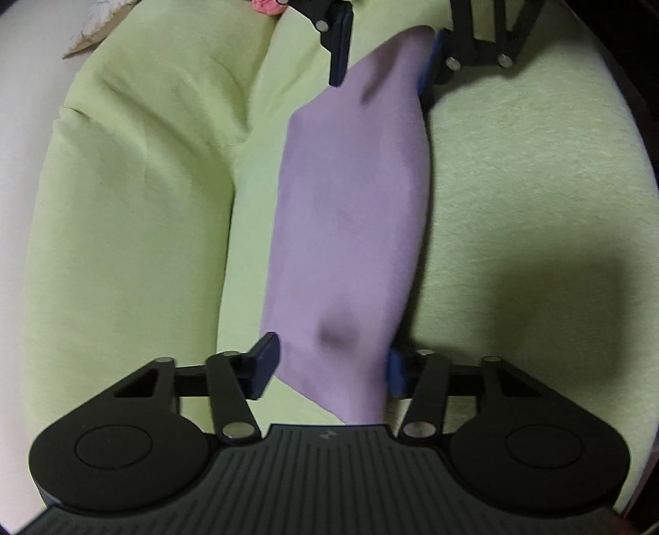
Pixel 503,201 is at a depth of 11.9 cm.
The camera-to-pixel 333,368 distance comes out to 18.9 cm.
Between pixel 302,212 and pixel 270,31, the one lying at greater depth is pixel 270,31.
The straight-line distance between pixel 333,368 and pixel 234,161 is 57.0 cm.
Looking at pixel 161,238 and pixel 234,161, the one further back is pixel 234,161.
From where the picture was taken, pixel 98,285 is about 42.3 cm away.
